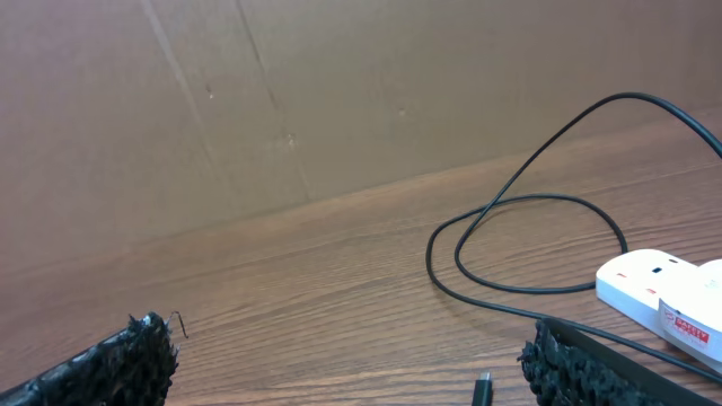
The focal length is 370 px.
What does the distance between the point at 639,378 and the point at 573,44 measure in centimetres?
59.0

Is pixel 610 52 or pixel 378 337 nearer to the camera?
pixel 378 337

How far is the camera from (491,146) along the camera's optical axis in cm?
59.6

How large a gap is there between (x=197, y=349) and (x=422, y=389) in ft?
0.819

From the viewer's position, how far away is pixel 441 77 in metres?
0.559

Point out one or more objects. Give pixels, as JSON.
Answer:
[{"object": "socket", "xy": [666, 287]}, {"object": "cable", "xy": [530, 197]}]

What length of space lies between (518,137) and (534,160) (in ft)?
0.179

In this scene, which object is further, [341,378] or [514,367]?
[341,378]

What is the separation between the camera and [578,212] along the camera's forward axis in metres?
0.412

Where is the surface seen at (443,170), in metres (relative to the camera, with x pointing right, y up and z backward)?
(0.144, 0.051, -0.615)

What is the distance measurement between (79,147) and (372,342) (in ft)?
2.120

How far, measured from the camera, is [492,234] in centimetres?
42.5

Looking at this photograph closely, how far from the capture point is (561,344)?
8.3 centimetres

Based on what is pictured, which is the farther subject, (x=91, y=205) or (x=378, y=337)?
(x=91, y=205)

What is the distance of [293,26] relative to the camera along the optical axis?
0.547 m

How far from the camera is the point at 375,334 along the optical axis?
340 mm

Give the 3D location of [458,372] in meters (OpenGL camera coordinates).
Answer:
(0.078, -0.132, -0.281)

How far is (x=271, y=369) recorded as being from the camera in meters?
0.339
